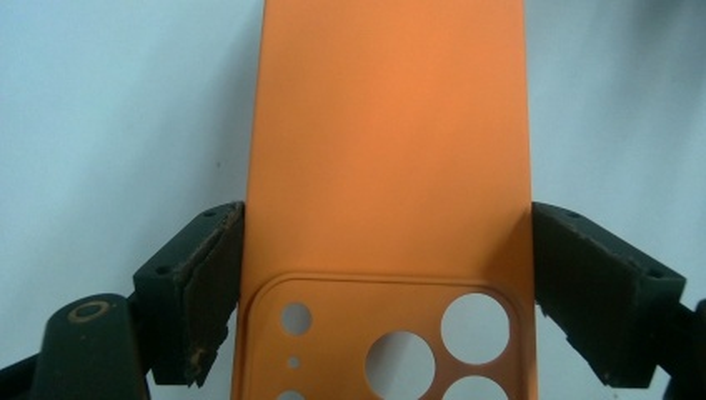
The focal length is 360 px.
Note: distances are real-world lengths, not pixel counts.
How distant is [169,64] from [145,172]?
4.9cm

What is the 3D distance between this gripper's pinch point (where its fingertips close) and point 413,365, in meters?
0.067

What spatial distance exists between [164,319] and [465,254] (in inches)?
2.42

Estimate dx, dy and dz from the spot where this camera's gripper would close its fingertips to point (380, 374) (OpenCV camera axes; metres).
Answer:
(0.001, 0.061, 0.028)

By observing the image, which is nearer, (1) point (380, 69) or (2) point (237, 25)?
(1) point (380, 69)

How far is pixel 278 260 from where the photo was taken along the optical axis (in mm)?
81

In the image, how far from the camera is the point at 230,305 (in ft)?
0.257

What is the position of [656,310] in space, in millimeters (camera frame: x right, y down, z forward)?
(49, 18, 58)

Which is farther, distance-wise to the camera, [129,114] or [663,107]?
[663,107]

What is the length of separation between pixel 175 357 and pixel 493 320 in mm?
126

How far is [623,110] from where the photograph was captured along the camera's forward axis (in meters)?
0.173

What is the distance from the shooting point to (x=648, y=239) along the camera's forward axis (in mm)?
161

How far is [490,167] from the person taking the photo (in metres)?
0.085

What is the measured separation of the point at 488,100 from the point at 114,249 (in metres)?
0.145

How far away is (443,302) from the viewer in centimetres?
8.0

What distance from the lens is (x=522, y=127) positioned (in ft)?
0.284

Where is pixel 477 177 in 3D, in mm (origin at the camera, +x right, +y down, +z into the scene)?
(29, -5, 84)

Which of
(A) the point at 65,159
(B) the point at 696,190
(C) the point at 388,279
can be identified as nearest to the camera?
(C) the point at 388,279

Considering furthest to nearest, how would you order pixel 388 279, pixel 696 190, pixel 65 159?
pixel 696 190 > pixel 65 159 > pixel 388 279

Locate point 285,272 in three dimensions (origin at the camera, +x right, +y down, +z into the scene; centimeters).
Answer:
(-1.5, 1.6, 8.1)

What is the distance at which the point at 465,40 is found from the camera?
3.54 inches

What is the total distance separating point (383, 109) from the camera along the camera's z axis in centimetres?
8.7

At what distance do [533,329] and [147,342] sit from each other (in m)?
0.080

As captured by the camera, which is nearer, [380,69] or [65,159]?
[380,69]

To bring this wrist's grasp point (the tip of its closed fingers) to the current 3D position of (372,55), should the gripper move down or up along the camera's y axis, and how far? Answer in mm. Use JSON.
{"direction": "up", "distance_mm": 43}

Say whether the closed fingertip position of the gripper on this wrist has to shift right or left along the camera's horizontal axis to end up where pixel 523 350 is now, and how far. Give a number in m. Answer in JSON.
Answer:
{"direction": "right", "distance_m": 0.029}

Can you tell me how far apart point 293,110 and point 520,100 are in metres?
0.055
